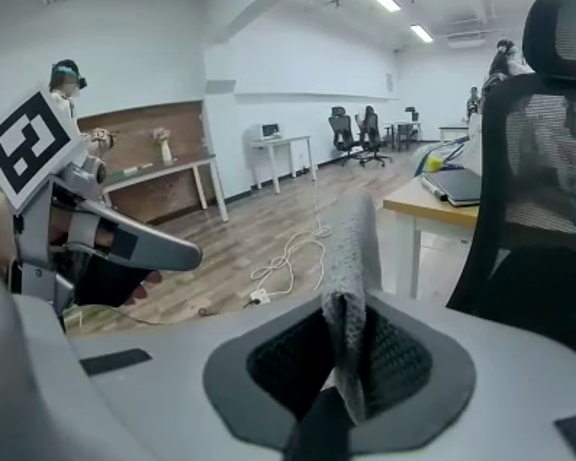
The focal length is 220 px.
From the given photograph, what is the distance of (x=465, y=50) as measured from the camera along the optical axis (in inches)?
110.36

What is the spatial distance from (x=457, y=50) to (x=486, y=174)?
19.544 feet

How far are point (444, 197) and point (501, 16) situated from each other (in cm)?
579.2

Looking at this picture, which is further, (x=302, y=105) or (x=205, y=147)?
(x=302, y=105)

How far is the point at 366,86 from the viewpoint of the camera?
4003mm

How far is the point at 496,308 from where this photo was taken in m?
0.257

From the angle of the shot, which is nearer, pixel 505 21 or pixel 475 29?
pixel 505 21

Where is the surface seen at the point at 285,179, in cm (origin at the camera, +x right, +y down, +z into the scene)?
(-6.9, -86.2, 369.8)

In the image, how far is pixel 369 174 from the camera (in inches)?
129.00

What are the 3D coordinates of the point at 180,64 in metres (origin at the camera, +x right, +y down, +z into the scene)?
(-1.415, -1.855, 2.151)

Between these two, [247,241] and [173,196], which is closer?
[247,241]

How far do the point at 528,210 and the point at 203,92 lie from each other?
10.383 feet

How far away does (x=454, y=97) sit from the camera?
3551mm

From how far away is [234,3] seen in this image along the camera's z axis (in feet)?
4.989

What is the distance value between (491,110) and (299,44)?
153.04 inches

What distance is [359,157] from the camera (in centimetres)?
422.6

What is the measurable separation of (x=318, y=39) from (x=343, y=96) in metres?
1.253

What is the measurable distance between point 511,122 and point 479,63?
575.1 cm

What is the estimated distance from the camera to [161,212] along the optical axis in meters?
2.757

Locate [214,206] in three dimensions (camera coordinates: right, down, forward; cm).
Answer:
(-101.6, -30.2, 305.7)

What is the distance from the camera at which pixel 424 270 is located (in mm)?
1200
